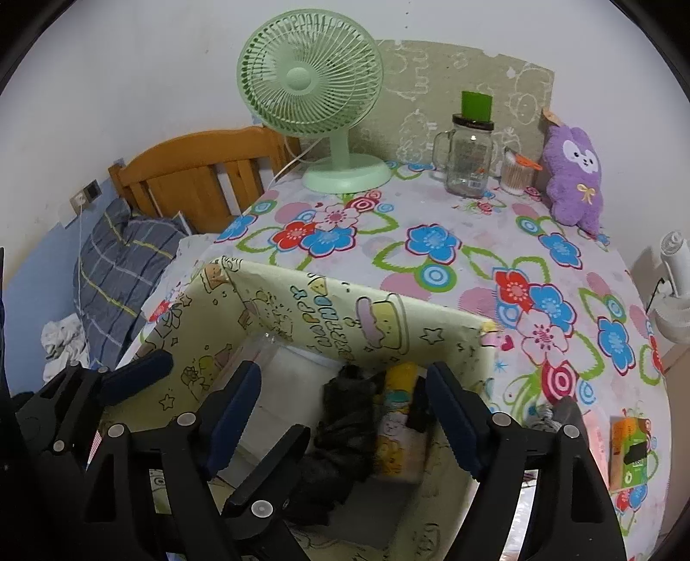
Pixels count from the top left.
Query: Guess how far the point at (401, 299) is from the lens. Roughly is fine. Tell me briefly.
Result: About 14 cm.
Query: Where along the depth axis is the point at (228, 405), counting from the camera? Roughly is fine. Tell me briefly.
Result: About 8 cm.
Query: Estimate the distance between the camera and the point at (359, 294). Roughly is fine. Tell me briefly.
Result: About 15 cm from the camera.
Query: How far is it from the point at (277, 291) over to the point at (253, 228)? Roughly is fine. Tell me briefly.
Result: Looks like 26 cm.
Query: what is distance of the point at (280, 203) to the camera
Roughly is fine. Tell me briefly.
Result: Approximately 44 cm.
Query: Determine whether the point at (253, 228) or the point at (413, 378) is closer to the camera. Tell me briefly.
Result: the point at (413, 378)
